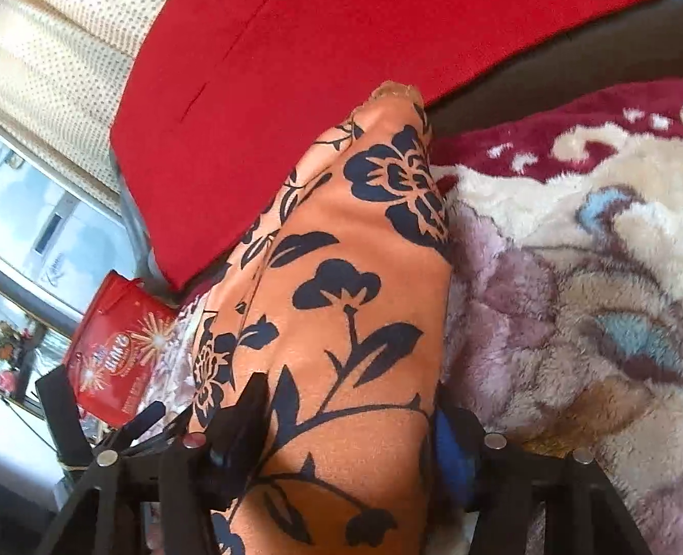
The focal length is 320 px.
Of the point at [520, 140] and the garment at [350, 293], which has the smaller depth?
The closer one is the garment at [350, 293].
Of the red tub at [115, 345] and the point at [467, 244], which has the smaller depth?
The closer one is the point at [467, 244].
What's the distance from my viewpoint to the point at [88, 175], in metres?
Approximately 1.061 m.
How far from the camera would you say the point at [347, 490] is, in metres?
Maybe 0.072 m.
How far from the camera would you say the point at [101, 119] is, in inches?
Its depth is about 32.4 in.
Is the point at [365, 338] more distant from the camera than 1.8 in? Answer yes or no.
Yes
